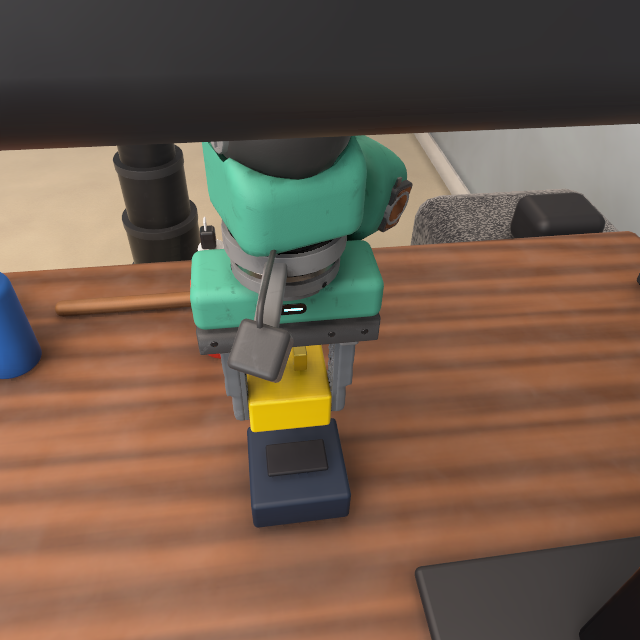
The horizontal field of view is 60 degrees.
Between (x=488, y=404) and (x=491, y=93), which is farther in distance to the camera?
(x=488, y=404)

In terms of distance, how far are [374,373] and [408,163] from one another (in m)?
2.126

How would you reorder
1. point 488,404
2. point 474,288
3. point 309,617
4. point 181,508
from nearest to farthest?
point 309,617 < point 181,508 < point 488,404 < point 474,288

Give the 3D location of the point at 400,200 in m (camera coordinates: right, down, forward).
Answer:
(0.051, -0.076, 0.351)

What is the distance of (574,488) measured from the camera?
19.08 inches

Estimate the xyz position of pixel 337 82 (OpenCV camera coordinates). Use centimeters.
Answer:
(0.2, -2.7, 6.2)

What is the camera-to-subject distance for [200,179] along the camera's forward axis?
237.8cm

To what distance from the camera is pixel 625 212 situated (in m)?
1.295

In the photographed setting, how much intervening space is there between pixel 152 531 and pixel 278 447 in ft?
0.398

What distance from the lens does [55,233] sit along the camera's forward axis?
6.740 feet

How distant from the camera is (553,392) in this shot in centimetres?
56.5

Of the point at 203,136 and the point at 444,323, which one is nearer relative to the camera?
the point at 203,136

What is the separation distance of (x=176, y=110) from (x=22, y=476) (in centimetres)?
51.2

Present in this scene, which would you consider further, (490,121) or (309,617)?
(309,617)

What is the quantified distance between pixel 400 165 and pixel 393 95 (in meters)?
0.294

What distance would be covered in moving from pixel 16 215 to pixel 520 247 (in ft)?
6.665

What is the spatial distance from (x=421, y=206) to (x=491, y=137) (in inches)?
41.91

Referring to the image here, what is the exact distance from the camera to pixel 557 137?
1.546m

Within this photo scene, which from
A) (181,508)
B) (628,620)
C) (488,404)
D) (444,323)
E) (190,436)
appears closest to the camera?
(628,620)

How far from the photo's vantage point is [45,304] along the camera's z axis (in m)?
0.649

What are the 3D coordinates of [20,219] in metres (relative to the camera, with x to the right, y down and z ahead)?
(-1.154, -0.387, 2.119)

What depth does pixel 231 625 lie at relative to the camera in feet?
1.303

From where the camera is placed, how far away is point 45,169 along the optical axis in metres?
2.415
